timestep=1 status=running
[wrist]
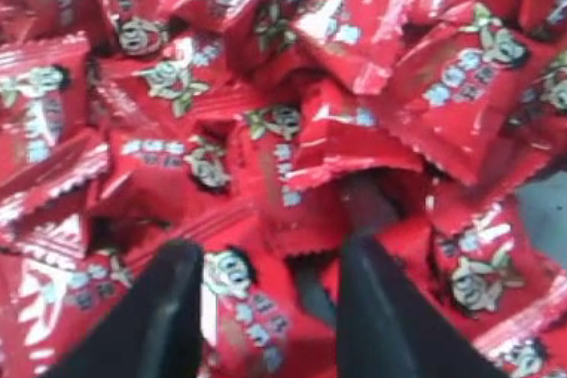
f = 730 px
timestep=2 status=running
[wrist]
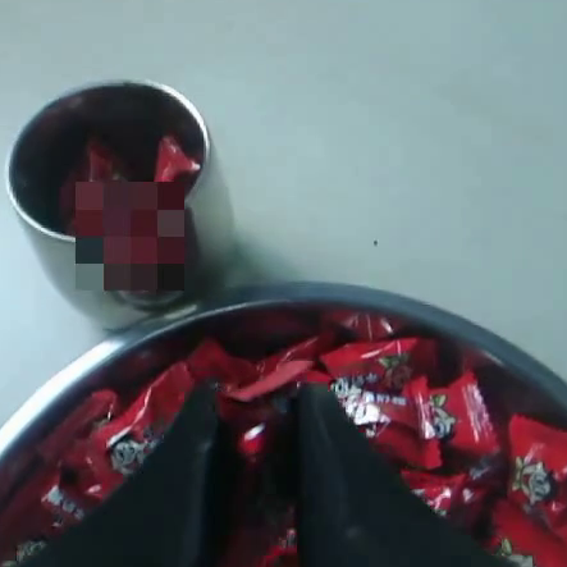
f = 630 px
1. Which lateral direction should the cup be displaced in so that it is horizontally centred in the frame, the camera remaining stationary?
right
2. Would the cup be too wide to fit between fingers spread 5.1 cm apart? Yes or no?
yes
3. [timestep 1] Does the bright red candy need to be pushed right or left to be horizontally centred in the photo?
left
